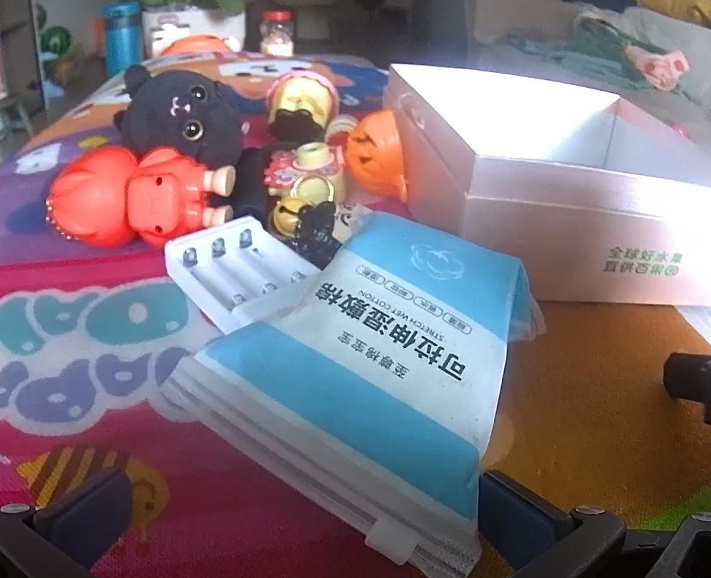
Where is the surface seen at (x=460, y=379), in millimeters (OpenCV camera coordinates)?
(28, 23, 139)

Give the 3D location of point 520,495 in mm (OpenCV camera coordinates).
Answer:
(38, 45, 110)

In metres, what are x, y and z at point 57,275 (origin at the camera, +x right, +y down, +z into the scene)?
(-0.143, -0.010, 0.230)

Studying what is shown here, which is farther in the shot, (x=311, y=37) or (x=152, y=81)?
(x=311, y=37)

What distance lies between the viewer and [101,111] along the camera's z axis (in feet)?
1.396

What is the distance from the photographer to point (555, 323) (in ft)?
0.751

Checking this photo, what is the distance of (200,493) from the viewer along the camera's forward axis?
144 millimetres

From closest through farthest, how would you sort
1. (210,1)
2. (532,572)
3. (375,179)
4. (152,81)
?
(532,572)
(152,81)
(375,179)
(210,1)

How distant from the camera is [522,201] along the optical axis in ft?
0.729

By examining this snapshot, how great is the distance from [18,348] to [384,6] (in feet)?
13.126

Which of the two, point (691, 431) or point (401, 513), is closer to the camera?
point (401, 513)

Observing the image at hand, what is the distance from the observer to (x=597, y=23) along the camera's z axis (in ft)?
4.788

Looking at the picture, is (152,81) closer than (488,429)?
No

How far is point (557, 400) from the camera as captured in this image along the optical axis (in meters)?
0.189

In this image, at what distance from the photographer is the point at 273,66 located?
542 millimetres

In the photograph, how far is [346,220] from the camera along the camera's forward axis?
0.782 feet

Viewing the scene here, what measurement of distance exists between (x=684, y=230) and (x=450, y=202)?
0.393 feet

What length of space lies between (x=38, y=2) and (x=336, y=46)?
2.095 m

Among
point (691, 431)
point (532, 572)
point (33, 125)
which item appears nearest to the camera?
point (532, 572)

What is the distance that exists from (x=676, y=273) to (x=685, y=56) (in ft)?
5.806

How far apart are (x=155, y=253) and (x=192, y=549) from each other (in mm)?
162

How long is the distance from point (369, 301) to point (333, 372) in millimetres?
26

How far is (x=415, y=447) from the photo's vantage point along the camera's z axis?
0.418 feet
